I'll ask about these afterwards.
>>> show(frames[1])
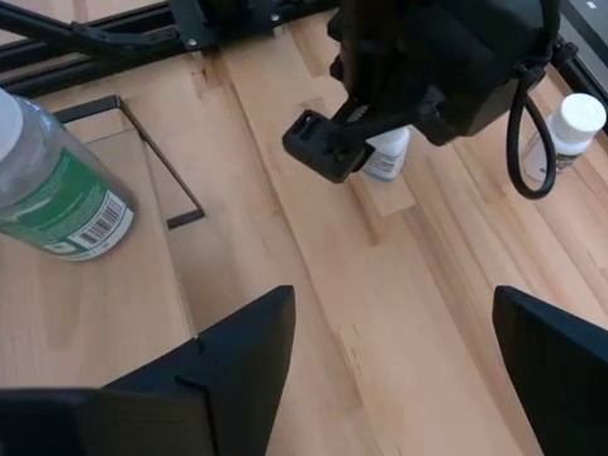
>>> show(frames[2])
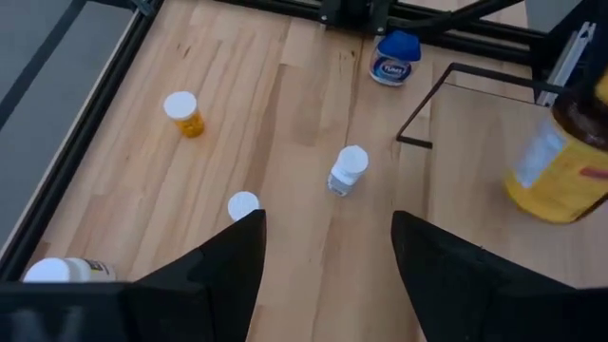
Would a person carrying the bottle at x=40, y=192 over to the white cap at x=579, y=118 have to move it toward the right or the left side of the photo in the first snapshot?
right
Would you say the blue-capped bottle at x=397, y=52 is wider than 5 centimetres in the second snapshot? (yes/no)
yes
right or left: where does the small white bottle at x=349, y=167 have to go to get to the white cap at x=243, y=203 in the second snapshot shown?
left
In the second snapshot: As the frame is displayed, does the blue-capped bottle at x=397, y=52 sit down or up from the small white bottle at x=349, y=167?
up
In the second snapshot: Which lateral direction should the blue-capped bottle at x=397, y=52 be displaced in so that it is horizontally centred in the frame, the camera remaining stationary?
left
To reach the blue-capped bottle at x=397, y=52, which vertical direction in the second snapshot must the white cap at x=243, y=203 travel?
up
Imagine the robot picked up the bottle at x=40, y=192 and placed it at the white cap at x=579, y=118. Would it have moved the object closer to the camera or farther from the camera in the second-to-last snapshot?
farther
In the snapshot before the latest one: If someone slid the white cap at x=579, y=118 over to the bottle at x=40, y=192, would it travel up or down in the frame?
down
